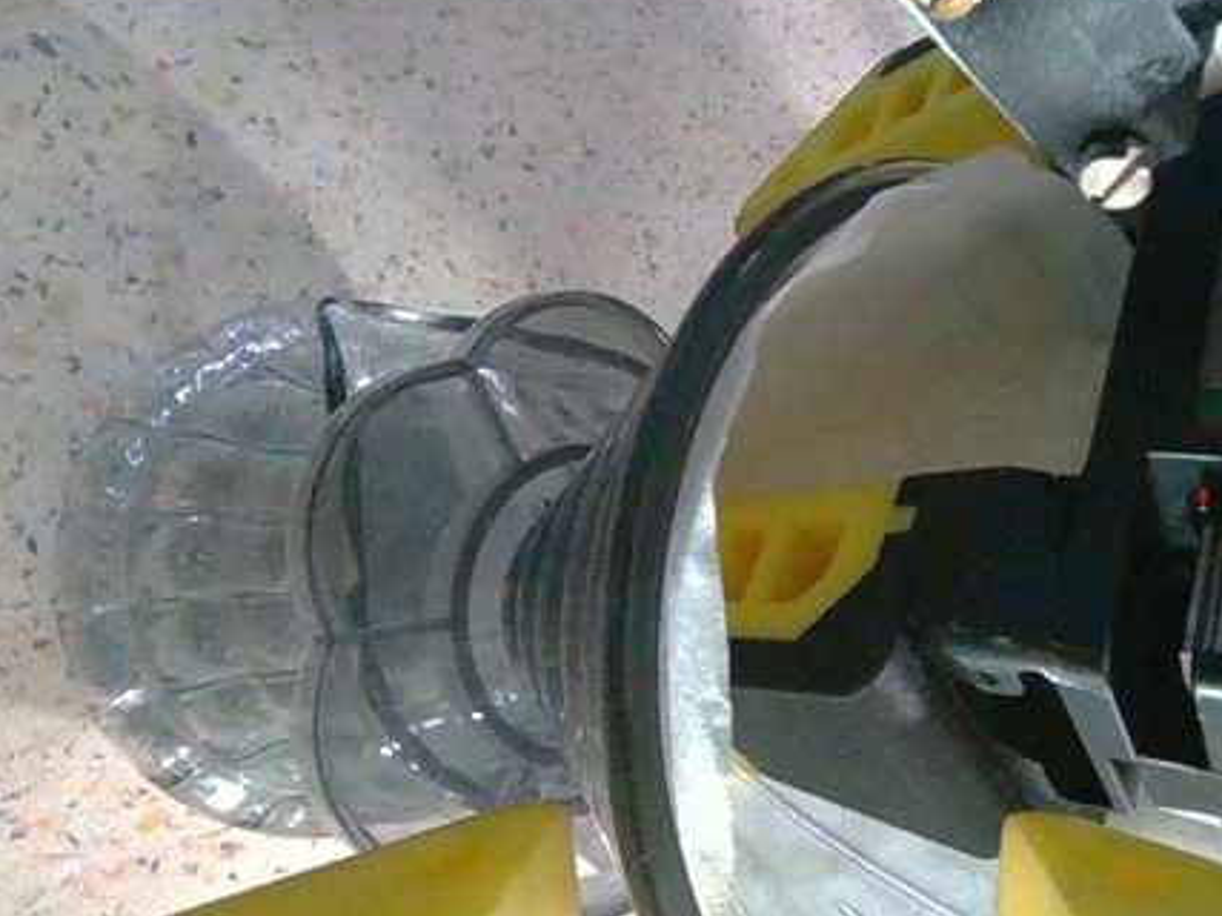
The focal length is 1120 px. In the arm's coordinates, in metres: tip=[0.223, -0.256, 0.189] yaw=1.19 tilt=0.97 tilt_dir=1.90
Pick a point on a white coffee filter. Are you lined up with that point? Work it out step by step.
White coffee filter: at (971, 333)
Where the gripper would land, going straight down: (350, 755)
Error right in the picture ≈ 0.031 m
Error up in the picture ≈ 0.050 m
Picture right, in the arm's axes = (cos(yaw), sin(yaw)) = (cos(1.19), sin(1.19)) = (0.372, 0.928)
Picture up, in the arm's axes = (-sin(yaw), cos(yaw)) = (-0.928, 0.372)
Move = error right × picture right + error up × picture up = 0.031 × (0.372, 0.928) + 0.050 × (-0.928, 0.372) = (-0.035, 0.047) m
New position = tip + move = (0.223, -0.256) + (-0.035, 0.047) = (0.188, -0.209) m
Length of the move = √((-0.035)² + 0.047²) = 0.059 m
Lined up (within 0.02 m)? 0.059 ≥ 0.02, so no
